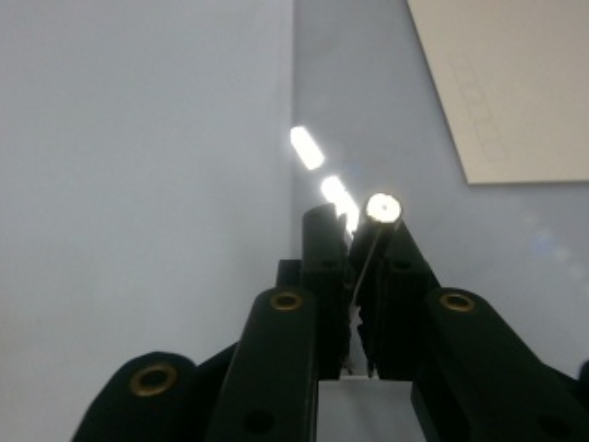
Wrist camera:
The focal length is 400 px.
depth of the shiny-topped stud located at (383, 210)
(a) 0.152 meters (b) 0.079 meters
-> b
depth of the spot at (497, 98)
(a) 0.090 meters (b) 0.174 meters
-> b
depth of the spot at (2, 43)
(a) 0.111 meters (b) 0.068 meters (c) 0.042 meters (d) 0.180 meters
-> d
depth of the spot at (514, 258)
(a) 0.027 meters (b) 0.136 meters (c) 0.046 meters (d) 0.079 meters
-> b
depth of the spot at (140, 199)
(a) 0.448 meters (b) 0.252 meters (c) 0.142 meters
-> c
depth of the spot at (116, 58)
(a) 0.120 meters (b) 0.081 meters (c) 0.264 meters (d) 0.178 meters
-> d
